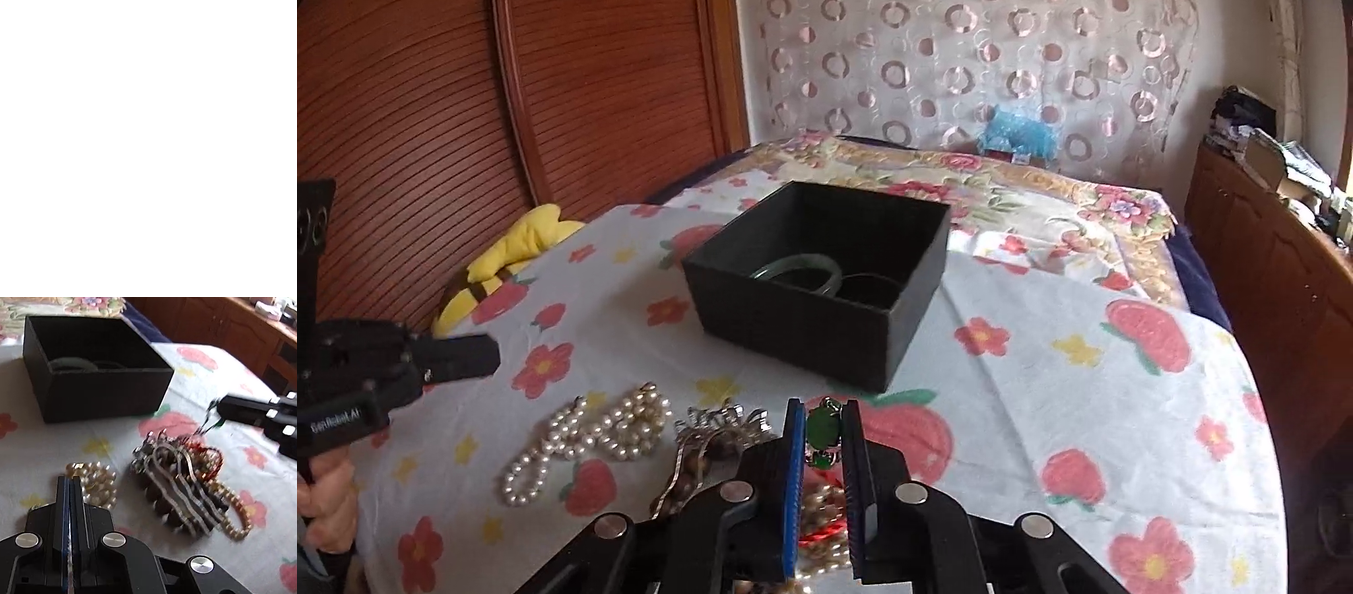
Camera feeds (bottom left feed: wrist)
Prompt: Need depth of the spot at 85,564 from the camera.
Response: about 7.8 centimetres

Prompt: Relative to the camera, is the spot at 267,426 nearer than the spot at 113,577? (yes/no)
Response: no

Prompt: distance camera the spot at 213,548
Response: about 21.4 centimetres

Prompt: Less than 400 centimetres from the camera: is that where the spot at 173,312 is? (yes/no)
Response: yes

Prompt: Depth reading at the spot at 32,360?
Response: about 25.8 centimetres

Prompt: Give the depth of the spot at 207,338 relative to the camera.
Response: about 157.9 centimetres

